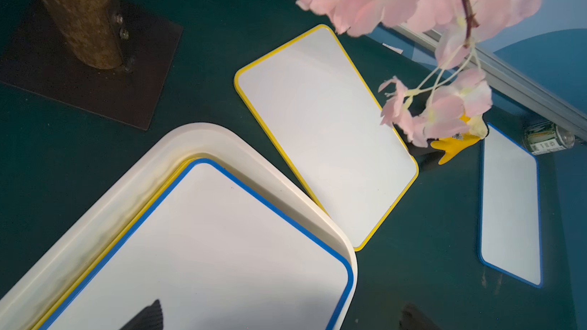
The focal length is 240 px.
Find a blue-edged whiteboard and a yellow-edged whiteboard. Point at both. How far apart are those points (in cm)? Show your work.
Blue-edged whiteboard: at (511, 207), depth ≈ 51.5 cm
Yellow-edged whiteboard: at (326, 133), depth ≈ 36.9 cm
Difference in the image plane ≈ 44.4 cm
Depth difference = 51.5 − 36.9 = 14.6 cm
Distance = √(difference in the image plane² + depth difference²) = √(44.4² + 14.6²) = 46.7 cm
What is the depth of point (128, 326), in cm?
7.7
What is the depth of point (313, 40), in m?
0.392
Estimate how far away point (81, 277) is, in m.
0.216
